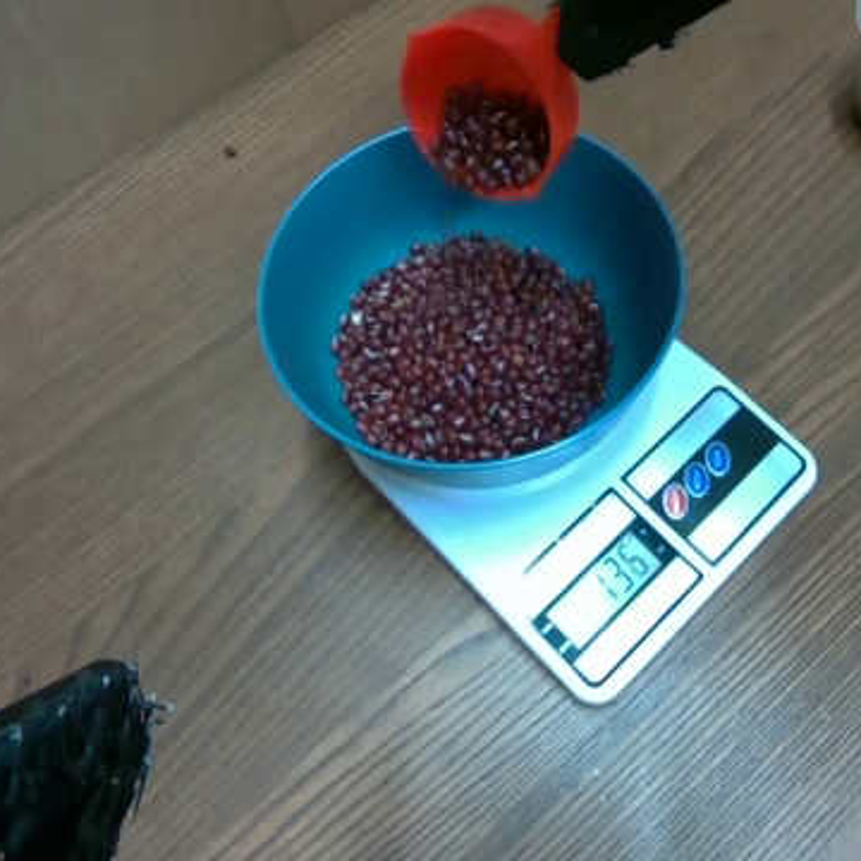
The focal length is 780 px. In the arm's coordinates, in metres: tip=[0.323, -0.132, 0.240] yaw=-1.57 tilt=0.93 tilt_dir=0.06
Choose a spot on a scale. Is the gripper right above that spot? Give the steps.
Scale: at (713, 517)
Spot straight below the gripper: (560, 790)
Gap right in the picture ≈ 0.069 m
Gap up in the picture ≈ 0.110 m
Picture right, in the arm's axes = (cos(yaw), sin(yaw)) = (cos(-1.57), sin(-1.57)) = (0.001, -1.000)
Picture up, in the arm's axes = (-sin(yaw), cos(yaw)) = (1.000, 0.001)
Move = gap right · picture right + gap up · picture up = 0.069 · (0.001, -1.000) + 0.110 · (1.000, 0.001) = (0.110, -0.069) m
Goal = tip + move = (0.323, -0.132) + (0.110, -0.069) = (0.433, -0.201) m
Length of the move = √(0.110² + (-0.069)²) = 0.130 m
Lined up (within 0.02 m)? 0.130 ≥ 0.02, so no
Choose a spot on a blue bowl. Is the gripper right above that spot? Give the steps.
Blue bowl: at (292, 285)
Spot straight below the gripper: (560, 790)
Gap right in the picture ≈ -0.108 m
Gap up in the picture ≈ 0.187 m
Picture right, in the arm's axes = (cos(yaw), sin(yaw)) = (cos(-1.57), sin(-1.57)) = (0.001, -1.000)
Picture up, in the arm's axes = (-sin(yaw), cos(yaw)) = (1.000, 0.001)
Move = gap right · picture right + gap up · picture up = -0.108 · (0.001, -1.000) + 0.187 · (1.000, 0.001) = (0.187, 0.108) m
Goal = tip + move = (0.323, -0.132) + (0.187, 0.108) = (0.510, -0.024) m
Length of the move = √(0.187² + 0.108²) = 0.216 m
Lined up (within 0.02 m)? 0.216 ≥ 0.02, so no
